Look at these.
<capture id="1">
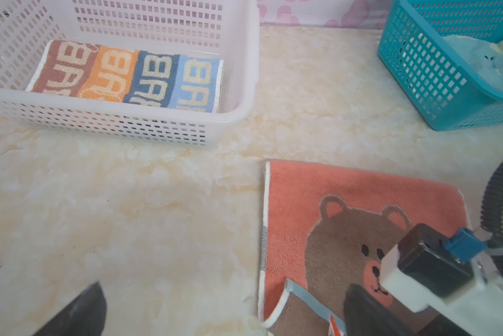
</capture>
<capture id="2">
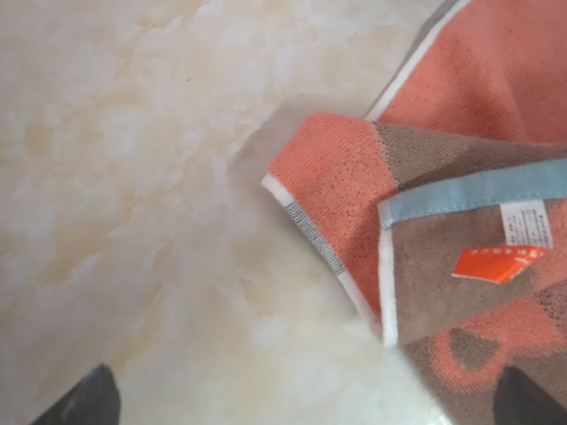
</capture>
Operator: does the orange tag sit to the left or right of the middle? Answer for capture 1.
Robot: right
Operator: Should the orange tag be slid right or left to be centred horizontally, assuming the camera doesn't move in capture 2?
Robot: left
